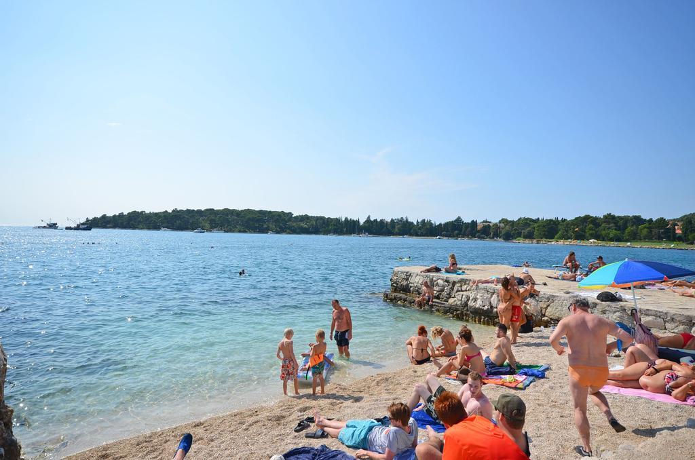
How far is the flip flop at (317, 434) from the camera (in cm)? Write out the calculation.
Endpoints: (304, 435), (326, 433)
Real size ≈ 33.6 cm
Apparent size = √((326 − 304)² + (435 − 433)²) = 22 px
Focal length ≈ 360 px
Depth = focal length × real size / apparent size = 360 × 33.6 / 22 = 549.8 cm
